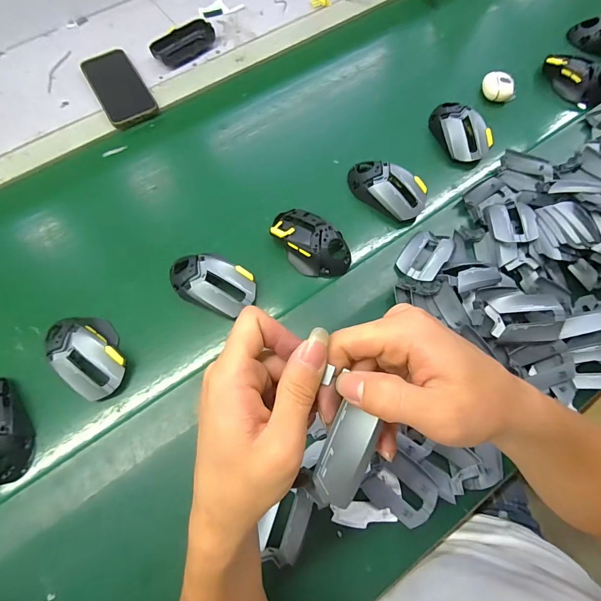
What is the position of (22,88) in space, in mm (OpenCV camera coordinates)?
(-452, -345, 588)

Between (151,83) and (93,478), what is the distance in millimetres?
585

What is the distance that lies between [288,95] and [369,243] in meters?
0.298

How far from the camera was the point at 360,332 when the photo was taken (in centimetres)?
19.9

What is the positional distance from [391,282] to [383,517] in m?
0.271

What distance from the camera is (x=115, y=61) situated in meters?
0.602

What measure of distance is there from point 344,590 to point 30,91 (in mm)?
826

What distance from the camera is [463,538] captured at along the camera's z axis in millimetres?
409

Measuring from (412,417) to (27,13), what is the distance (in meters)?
0.940

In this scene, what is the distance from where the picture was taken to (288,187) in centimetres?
53.9

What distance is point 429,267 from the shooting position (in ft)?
1.506

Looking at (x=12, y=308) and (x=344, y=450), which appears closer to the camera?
(x=344, y=450)

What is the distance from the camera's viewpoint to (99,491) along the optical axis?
0.385 meters

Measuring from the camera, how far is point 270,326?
204mm

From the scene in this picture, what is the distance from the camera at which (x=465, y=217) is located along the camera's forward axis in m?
0.518

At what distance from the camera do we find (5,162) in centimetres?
53.5

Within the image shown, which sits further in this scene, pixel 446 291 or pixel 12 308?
pixel 12 308

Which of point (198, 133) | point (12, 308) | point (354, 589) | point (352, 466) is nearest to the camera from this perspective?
point (352, 466)

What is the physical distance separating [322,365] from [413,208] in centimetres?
37.5

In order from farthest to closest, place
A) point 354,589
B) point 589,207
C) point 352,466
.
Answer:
point 589,207, point 354,589, point 352,466

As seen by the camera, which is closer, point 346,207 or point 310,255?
point 310,255

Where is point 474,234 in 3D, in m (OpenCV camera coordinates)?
(0.235, -0.090, 0.488)

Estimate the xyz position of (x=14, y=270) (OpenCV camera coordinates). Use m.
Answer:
(-0.490, -0.051, 0.619)
